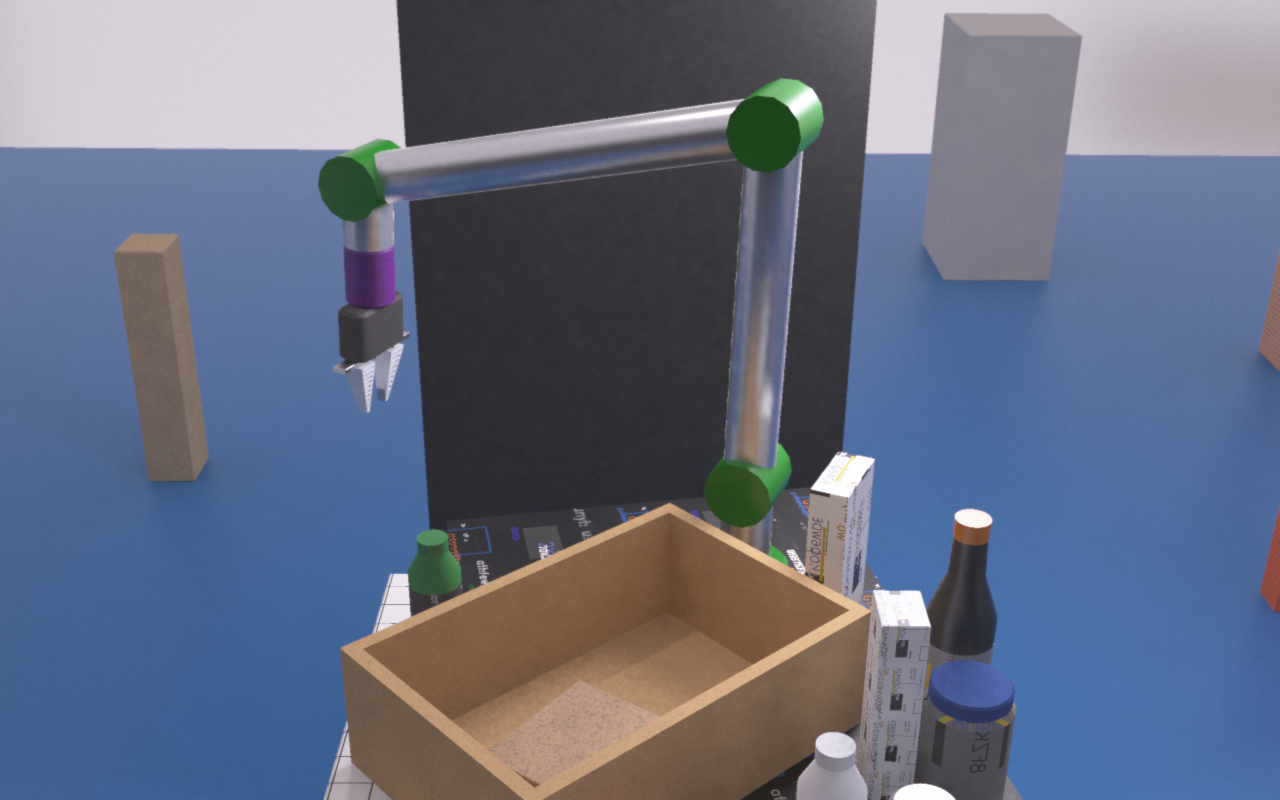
measured depth of the spot at pixel (440, 745) - 110 cm
distance between the box seen at (893, 691) and the spot at pixel (440, 745) - 36 cm
d(the spot at pixel (505, 701), the jar seen at (966, 730)) - 43 cm
extra depth of the spot at pixel (1099, 255) over the spot at pixel (505, 701) - 330 cm
nearer the camera, the spot at pixel (1007, 556) or the jar seen at (966, 730) - The jar seen at (966, 730)
camera range to the box seen at (893, 691) - 111 cm
